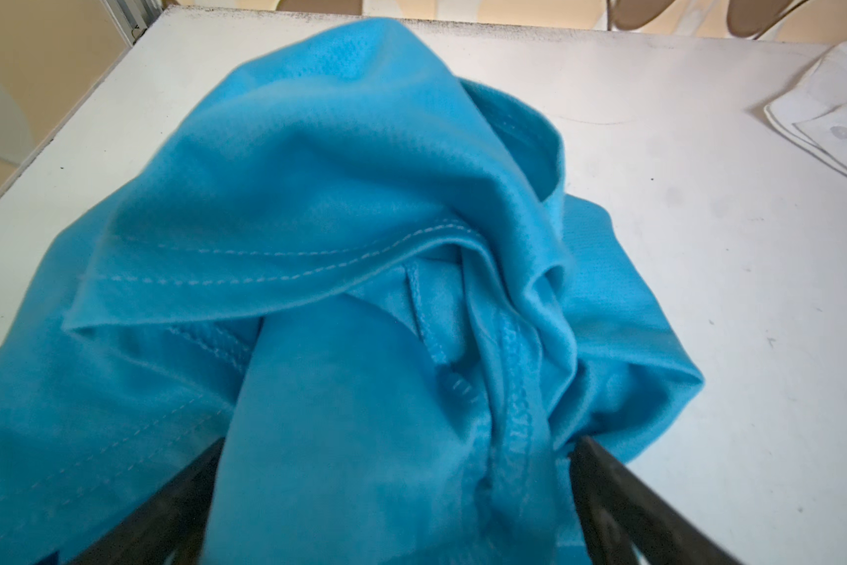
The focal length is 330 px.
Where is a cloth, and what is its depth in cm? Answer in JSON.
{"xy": [383, 222], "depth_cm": 8.2}
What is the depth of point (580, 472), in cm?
8.9
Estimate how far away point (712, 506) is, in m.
0.133
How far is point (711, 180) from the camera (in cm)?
23.0
